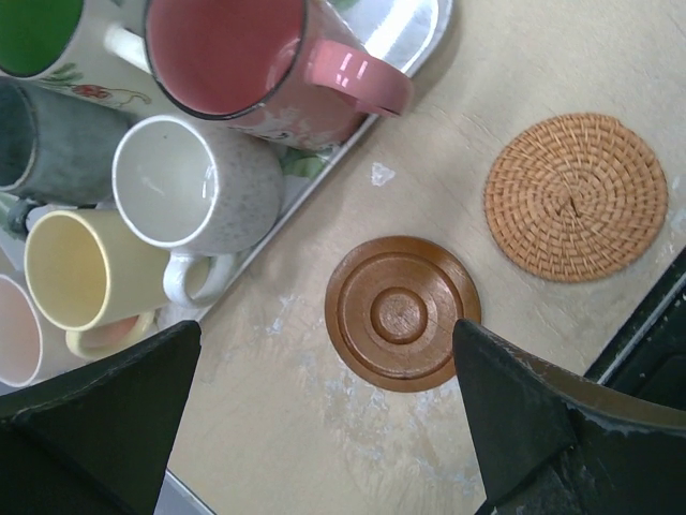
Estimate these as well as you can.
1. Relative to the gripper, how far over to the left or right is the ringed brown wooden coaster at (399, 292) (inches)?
1.7 in to the right
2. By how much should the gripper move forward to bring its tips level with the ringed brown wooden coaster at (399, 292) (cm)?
9.7 cm
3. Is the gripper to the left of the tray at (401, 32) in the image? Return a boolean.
true
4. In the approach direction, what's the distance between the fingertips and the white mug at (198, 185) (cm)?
17.6 cm
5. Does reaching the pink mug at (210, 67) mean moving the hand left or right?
left
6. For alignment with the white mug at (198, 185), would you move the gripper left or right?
left
